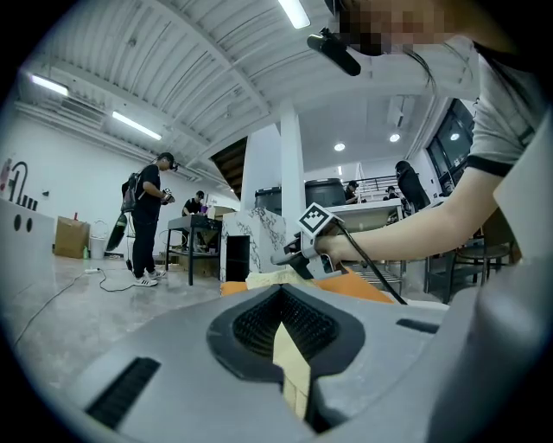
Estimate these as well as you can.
Q1. Give me the range from the camera to the surface at (382, 175). Measure in feet. Round it.
A1. About 19 ft

Q2. Give me the range from the camera to the surface at (289, 111). Measure in feet. Round it.
A2. About 5 ft

Q3. Give me the range from the camera to the surface at (283, 150). Measure in feet. Round it.
A3. About 5 ft

Q4. Give me the range from the camera to the surface at (183, 168). Measure in feet. Round it.
A4. About 10 ft

